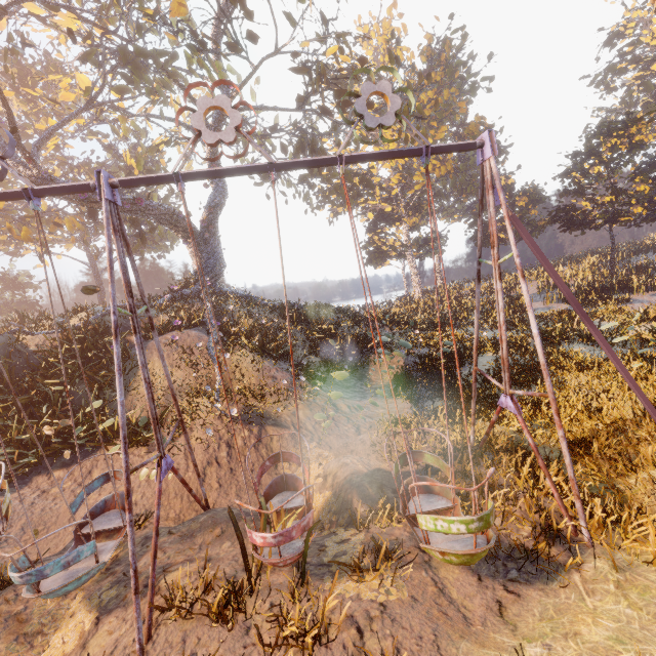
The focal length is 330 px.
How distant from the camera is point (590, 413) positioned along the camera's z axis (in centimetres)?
836

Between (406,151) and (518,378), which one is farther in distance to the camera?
(518,378)

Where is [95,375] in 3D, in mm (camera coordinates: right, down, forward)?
(-8129, 1669, 11484)

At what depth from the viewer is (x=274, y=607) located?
14.1 feet

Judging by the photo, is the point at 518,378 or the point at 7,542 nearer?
the point at 7,542

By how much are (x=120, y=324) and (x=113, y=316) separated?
36.5 ft

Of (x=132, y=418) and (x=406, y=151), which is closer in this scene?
(x=406, y=151)

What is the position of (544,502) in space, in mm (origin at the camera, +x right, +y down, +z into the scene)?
(3609, 2910, 5461)

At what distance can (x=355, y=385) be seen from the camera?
14.4 metres

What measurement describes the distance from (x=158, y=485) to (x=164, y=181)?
4628mm

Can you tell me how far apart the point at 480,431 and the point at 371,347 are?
9.62 m

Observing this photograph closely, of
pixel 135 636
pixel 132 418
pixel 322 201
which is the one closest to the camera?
pixel 135 636

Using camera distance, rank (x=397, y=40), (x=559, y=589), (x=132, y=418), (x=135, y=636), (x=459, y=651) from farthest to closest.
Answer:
(x=397, y=40) → (x=132, y=418) → (x=559, y=589) → (x=135, y=636) → (x=459, y=651)

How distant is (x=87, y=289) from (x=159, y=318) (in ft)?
25.1

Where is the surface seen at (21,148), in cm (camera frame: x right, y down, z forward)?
(-1280, -750, 1367)

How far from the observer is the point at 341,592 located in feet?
14.8

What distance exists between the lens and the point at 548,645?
11.7 ft

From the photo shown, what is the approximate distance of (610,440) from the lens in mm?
7105

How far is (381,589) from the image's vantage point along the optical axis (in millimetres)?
4391

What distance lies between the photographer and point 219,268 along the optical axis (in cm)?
1952

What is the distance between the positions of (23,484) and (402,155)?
1280 cm

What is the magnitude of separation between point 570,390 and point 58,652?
12.8 meters

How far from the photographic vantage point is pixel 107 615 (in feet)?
16.0
